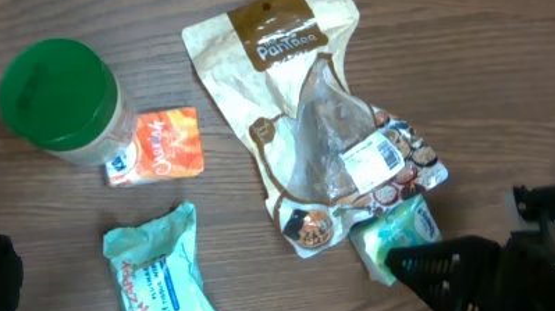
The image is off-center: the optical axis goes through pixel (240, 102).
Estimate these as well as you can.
Estimate the position of the orange packet with respect to the gripper's fingertips: three numbers x, y, z in millimetres, camera axes x right, y down, z forward. (-57, 7, 247)
Assuming camera axes x right, y down, z forward, what's the position vector of the green-lidded jar with respect to the gripper fingertips, in millimetres? (-101, -31, 170)
Estimate the camera-relative 3D coordinates of the grain pouch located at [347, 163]. Units: millimetres. Axes: x right, y down, z forward. (90, 51, 379)
